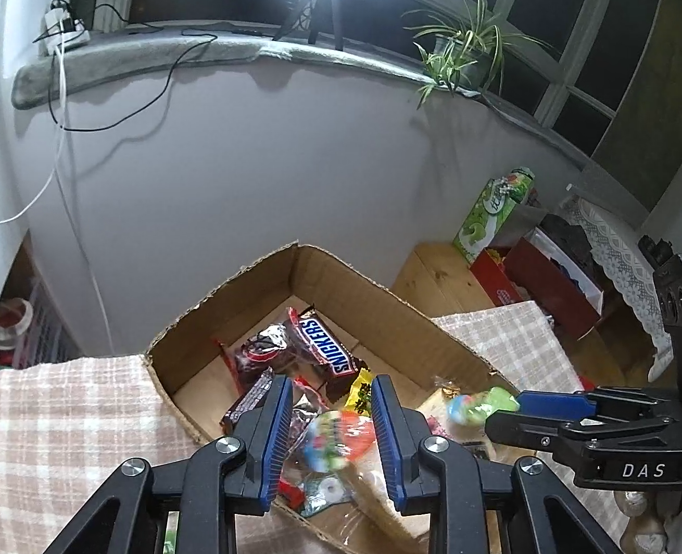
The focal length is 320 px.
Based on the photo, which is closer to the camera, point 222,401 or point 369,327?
point 222,401

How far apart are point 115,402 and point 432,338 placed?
25.8 cm

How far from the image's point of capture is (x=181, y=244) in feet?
1.99

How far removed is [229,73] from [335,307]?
0.41 meters

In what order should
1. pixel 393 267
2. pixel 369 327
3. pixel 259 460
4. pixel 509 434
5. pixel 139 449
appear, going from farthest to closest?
1. pixel 393 267
2. pixel 369 327
3. pixel 139 449
4. pixel 509 434
5. pixel 259 460

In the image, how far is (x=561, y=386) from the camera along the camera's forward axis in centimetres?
32.7

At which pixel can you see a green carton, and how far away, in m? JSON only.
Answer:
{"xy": [494, 211], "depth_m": 0.805}

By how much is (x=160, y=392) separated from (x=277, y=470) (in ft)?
0.37

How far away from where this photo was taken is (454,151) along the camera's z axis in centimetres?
69.0

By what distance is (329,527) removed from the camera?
0.549ft

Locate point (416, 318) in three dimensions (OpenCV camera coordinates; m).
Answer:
(0.061, 0.033, 0.251)

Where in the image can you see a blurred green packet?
(478,403)

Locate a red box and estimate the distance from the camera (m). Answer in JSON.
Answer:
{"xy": [546, 279], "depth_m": 0.703}

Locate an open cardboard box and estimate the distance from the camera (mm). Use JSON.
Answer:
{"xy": [213, 294], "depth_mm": 208}

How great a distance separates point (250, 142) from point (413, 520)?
0.57 metres

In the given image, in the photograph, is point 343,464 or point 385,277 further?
point 385,277

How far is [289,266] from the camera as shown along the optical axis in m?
0.28

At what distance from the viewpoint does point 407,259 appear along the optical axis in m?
0.94

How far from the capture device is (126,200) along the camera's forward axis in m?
0.49

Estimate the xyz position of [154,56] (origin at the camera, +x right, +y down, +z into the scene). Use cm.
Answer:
(-27.3, -34.0, 33.4)

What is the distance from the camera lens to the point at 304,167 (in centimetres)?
59.6
